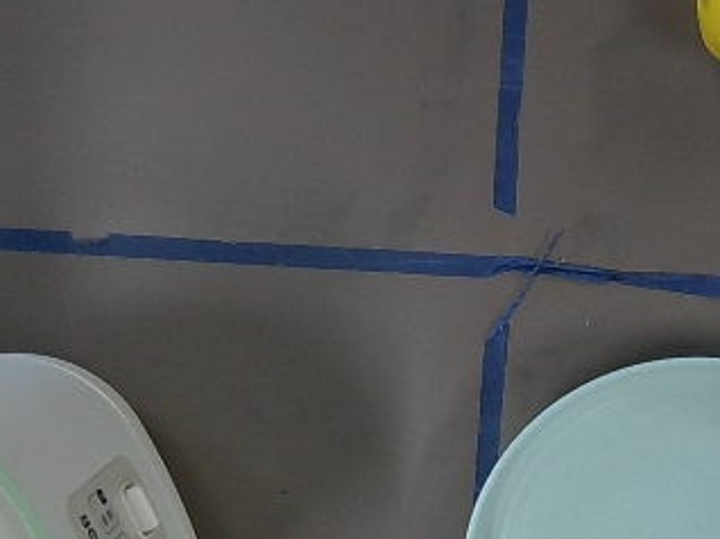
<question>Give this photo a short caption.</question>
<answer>Crossing tape lines between household items</answer>
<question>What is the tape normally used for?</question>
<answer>It is normally used for marking lines or masking off areas.</answer>
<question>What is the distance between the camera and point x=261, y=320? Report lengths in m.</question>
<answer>0.473 m, roughly.</answer>
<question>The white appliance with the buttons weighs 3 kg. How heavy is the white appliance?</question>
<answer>3 kg</answer>
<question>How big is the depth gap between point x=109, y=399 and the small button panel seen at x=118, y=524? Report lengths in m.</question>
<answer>Depth difference is 0.061 m.</answer>
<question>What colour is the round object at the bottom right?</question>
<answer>It is a pale blue-green.</answer>
